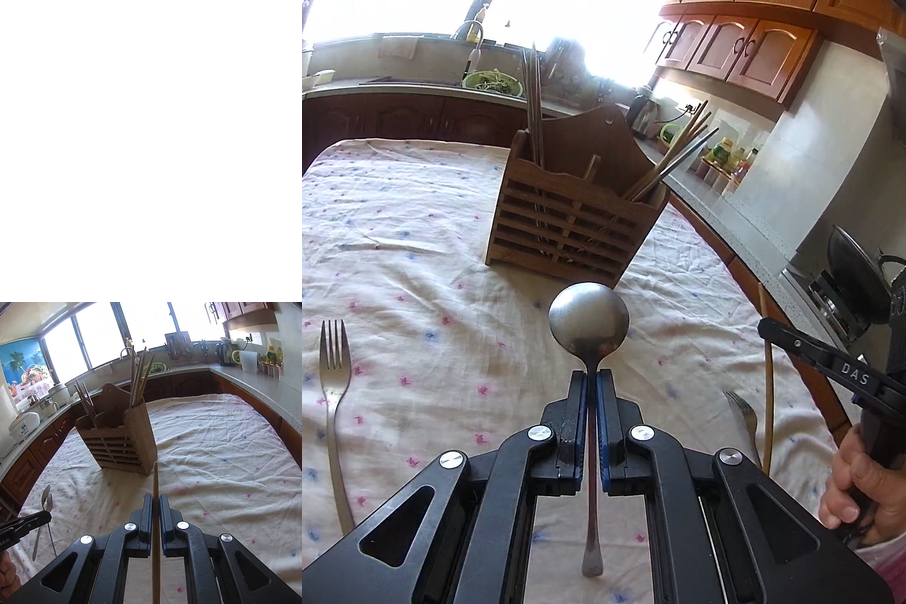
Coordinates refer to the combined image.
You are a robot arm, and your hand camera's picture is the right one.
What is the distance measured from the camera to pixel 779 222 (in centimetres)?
79.3

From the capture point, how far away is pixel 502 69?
1.118 m

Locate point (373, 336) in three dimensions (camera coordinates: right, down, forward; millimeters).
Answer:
(-172, 25, 163)

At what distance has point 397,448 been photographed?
0.124m

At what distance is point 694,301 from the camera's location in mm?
403

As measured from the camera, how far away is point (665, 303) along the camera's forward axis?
1.200ft

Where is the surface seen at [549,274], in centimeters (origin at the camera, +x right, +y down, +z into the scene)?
(-5.7, -2.9, 29.3)

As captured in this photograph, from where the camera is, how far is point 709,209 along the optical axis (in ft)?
2.251

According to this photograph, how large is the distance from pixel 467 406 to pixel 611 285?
193 millimetres

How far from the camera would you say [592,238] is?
273mm

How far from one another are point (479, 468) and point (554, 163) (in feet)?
0.905

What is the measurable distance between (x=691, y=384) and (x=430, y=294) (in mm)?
266

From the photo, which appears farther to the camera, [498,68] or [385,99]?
[498,68]

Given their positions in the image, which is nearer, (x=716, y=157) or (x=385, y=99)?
(x=385, y=99)

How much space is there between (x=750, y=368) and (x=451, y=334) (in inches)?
14.10

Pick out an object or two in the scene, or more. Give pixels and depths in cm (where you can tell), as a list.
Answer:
- chopstick (769,371)
- holder (574,228): 25.8 cm
- wok (853,275)
- metal spoon (588,319): 13.5 cm

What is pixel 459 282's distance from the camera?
240 mm

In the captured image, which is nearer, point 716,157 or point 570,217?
point 570,217
